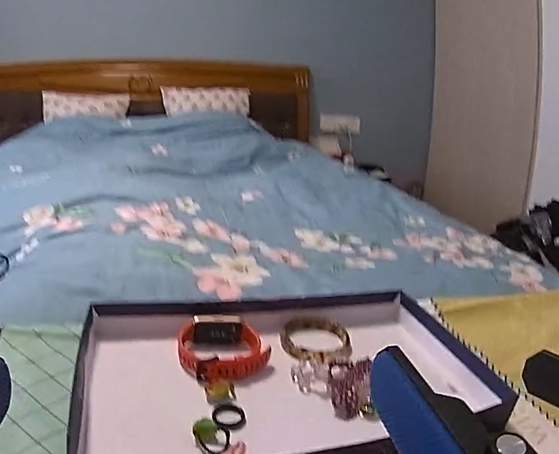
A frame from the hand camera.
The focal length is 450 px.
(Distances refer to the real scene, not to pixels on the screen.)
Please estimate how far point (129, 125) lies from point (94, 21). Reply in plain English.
The straight-line distance between point (129, 125) and point (94, 21) is 70 cm.
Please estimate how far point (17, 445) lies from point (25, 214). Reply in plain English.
The straight-line distance between point (17, 445) and point (25, 214) is 76 cm.
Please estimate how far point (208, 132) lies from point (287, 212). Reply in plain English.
The straight-line distance between point (208, 132) and point (287, 212) is 94 cm.
